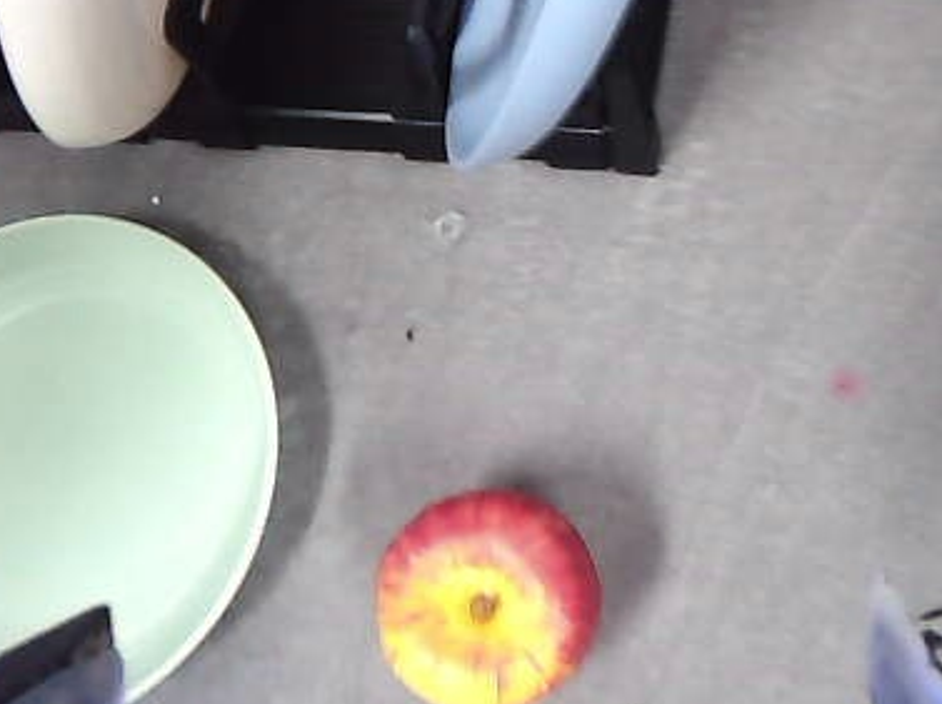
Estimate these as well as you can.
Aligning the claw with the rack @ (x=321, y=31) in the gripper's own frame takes 7.4 cm to the left and 5.4 cm up.
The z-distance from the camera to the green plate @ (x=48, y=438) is 45.3 cm.
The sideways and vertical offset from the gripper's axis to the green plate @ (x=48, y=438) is 18.2 cm to the left and 9.8 cm down.
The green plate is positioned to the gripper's left.
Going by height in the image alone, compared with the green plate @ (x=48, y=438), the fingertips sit lower.
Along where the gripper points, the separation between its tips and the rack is 37.1 cm.
